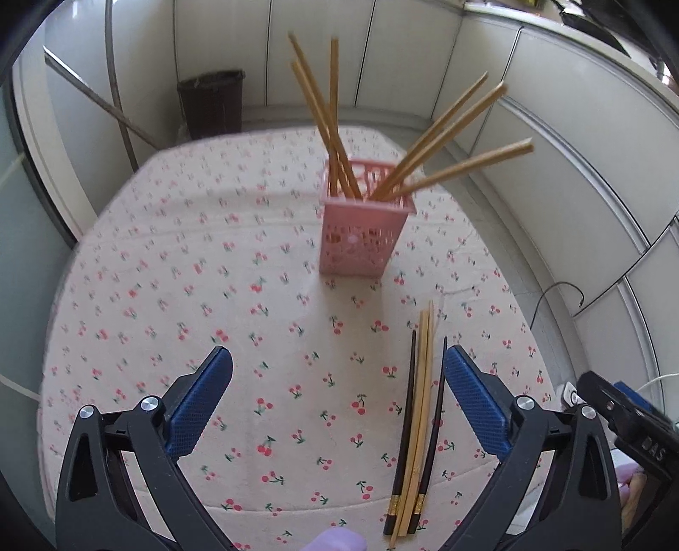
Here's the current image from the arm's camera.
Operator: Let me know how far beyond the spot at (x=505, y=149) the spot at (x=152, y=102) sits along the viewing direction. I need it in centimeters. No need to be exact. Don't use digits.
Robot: Forty-four centimetres
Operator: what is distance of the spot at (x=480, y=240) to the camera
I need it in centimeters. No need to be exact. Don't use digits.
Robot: Thirty-four centimetres
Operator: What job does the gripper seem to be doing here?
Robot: It seems to be sorting or picking up chopsticks and putting them in a holder.
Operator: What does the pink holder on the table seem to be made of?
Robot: Plastic
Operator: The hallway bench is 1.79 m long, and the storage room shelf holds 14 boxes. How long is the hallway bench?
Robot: The hallway bench is 1.79 m long.
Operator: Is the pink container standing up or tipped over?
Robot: The pink container is standing upright.
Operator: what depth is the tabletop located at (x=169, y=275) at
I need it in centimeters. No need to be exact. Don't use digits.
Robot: Twenty-five centimetres
